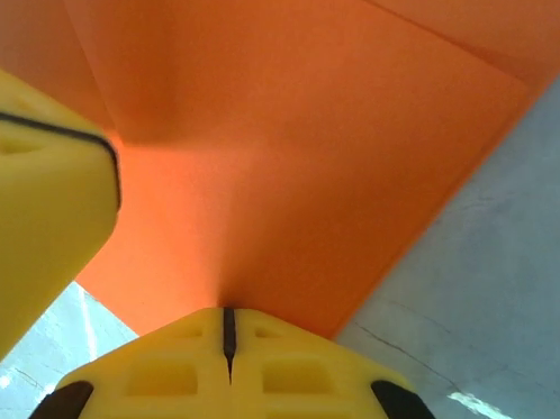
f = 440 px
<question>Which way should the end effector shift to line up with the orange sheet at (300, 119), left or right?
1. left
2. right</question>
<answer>2</answer>
